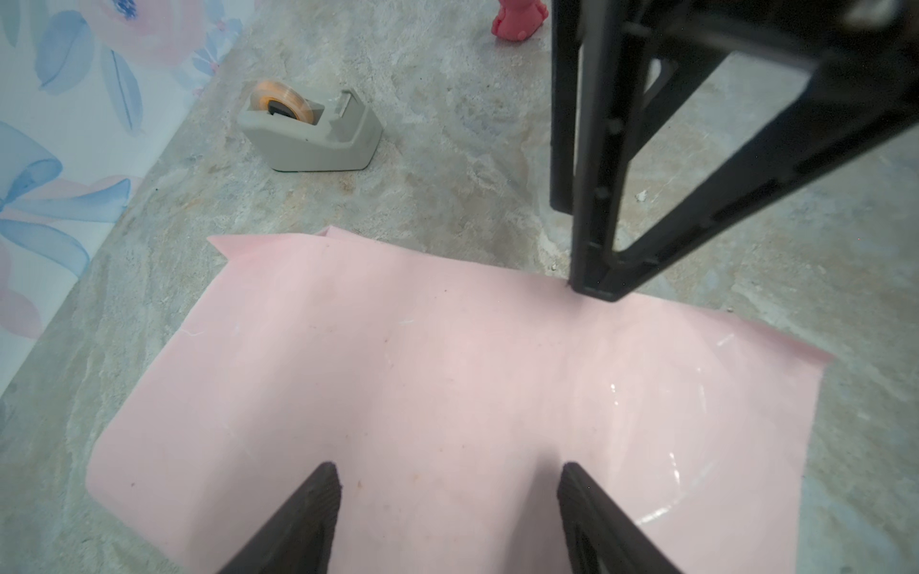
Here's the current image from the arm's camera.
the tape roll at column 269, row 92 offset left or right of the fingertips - Left: 15.1 centimetres
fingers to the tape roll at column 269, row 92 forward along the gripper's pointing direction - 24.3 centimetres
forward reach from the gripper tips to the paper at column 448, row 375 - 3.4 centimetres
